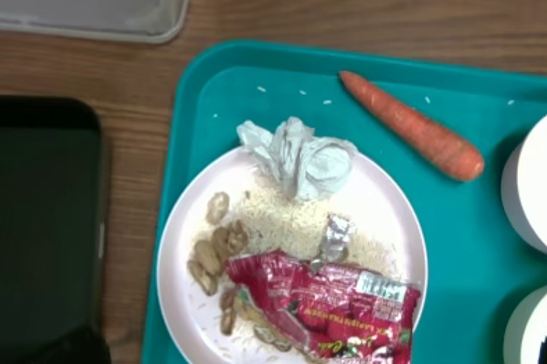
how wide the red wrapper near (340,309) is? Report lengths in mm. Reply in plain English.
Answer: The width across the red wrapper near (340,309) works out to 58 millimetres.
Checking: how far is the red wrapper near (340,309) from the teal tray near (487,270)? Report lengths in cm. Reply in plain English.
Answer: The distance from the red wrapper near (340,309) to the teal tray near (487,270) is 12.6 centimetres.
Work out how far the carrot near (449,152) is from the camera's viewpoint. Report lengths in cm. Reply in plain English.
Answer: The carrot near (449,152) lies at roughly 33.0 centimetres from the camera.
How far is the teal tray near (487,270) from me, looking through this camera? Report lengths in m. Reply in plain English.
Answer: The camera is separated from the teal tray near (487,270) by 0.348 metres.
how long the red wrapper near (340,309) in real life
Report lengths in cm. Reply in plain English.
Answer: The longest measurement of the red wrapper near (340,309) is around 11.3 centimetres.
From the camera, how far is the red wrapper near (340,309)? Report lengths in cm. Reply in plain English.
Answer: The red wrapper near (340,309) appears at a camera distance of 29.9 centimetres.
